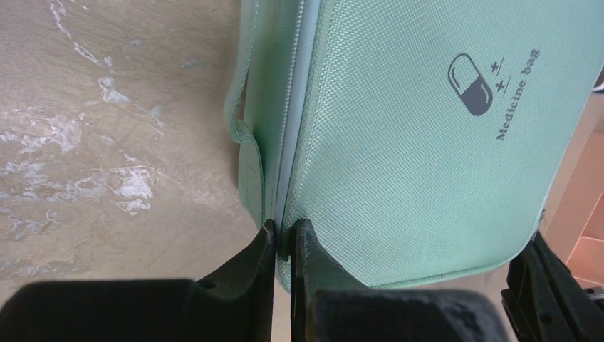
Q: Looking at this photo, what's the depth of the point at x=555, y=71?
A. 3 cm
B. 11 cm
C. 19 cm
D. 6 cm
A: C. 19 cm
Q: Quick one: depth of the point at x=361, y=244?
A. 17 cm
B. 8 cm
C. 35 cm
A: A. 17 cm
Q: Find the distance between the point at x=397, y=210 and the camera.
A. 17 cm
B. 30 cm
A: A. 17 cm
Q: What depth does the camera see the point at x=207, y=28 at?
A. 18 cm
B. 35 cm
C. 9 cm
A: A. 18 cm
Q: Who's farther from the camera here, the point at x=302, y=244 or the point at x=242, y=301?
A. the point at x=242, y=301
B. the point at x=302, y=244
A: B. the point at x=302, y=244
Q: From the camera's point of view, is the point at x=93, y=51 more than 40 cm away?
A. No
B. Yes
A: A. No
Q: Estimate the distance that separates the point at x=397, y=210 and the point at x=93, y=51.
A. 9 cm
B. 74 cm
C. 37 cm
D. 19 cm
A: D. 19 cm
